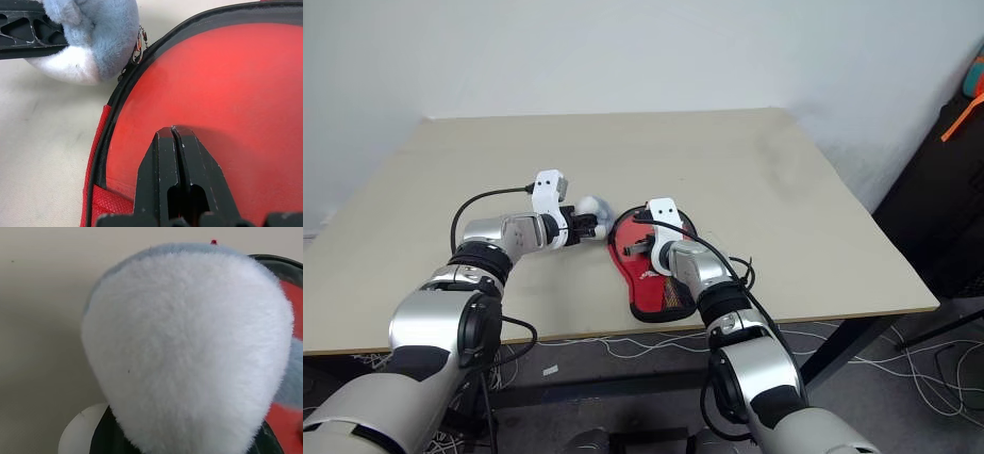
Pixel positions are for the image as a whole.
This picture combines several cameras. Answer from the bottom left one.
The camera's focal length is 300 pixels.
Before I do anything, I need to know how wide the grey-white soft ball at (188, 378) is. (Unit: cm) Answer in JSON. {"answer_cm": 4.5}
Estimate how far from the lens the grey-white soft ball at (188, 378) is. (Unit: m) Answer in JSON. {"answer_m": 0.057}
